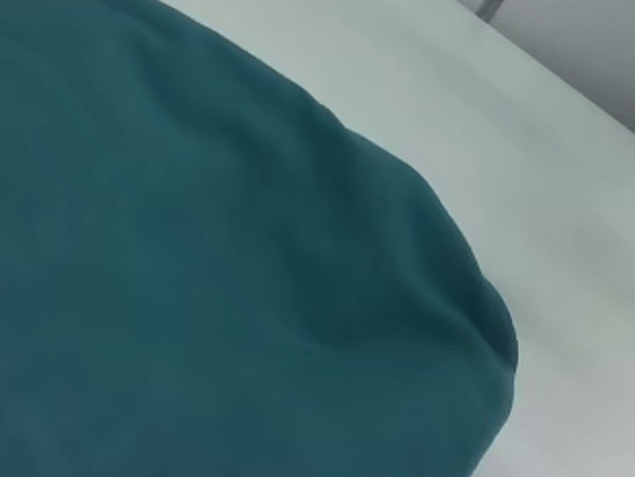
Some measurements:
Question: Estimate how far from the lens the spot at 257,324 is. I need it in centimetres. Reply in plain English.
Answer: From where the picture was taken, the spot at 257,324 is about 41.3 centimetres away.

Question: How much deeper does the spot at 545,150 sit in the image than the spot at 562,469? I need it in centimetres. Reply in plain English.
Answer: Subtracting the depth of the spot at 562,469 from that of the spot at 545,150 gives 24.6 centimetres.

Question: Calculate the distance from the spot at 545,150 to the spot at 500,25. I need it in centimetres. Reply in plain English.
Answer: The Euclidean distance from the spot at 545,150 to the spot at 500,25 measures 16.8 centimetres.

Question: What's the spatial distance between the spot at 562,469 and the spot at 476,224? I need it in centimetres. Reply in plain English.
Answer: The segment joining the spot at 562,469 and the spot at 476,224 has a length of 15.3 centimetres.

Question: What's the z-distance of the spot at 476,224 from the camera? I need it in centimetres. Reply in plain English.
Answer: Measured from the camera, the spot at 476,224 is 57.6 centimetres away.

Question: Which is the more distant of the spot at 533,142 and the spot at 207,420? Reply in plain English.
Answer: Between the spot at 207,420 and the spot at 533,142, the one that lies farther from the camera is the spot at 533,142.

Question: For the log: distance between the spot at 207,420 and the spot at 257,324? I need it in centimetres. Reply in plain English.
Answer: In the real scene, the spot at 207,420 and the spot at 257,324 are separated by 5.5 centimetres, point to point.

